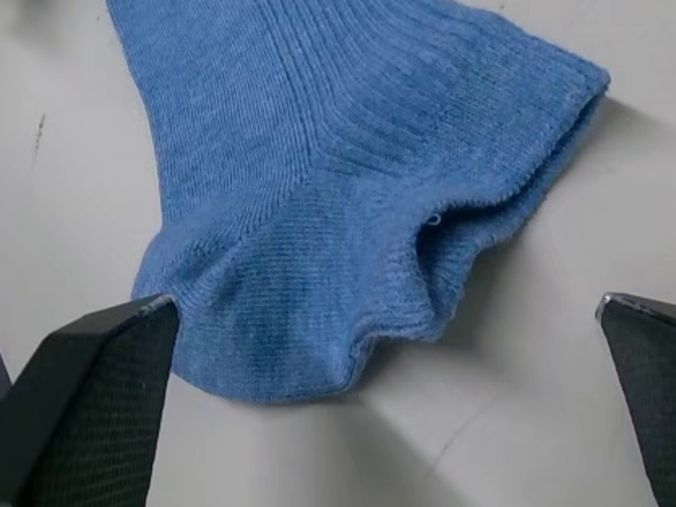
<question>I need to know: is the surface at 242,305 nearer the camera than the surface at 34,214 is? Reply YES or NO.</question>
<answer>YES</answer>
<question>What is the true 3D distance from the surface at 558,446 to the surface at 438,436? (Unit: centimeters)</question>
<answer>The distance separating the surface at 558,446 and the surface at 438,436 is roughly 2.0cm.</answer>
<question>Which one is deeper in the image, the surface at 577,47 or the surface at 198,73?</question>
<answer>Between the surface at 198,73 and the surface at 577,47, the more distant from the lens is the surface at 198,73.</answer>
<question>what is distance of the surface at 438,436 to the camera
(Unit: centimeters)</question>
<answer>The camera is separated from the surface at 438,436 by 11.2cm.</answer>
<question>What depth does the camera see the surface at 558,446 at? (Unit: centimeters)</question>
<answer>The surface at 558,446 lies at roughly 10.3cm from the camera.</answer>
